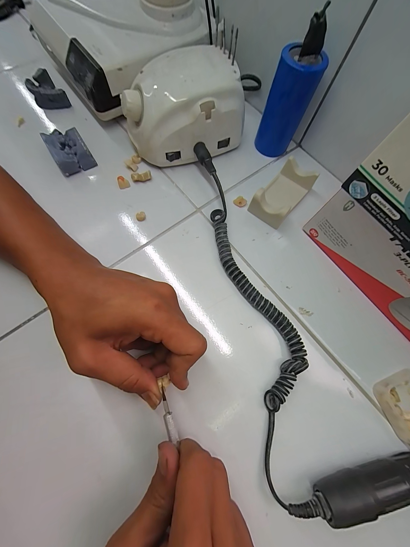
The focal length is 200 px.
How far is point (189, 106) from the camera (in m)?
0.211
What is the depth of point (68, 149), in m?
0.245
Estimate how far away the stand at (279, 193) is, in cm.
25.6
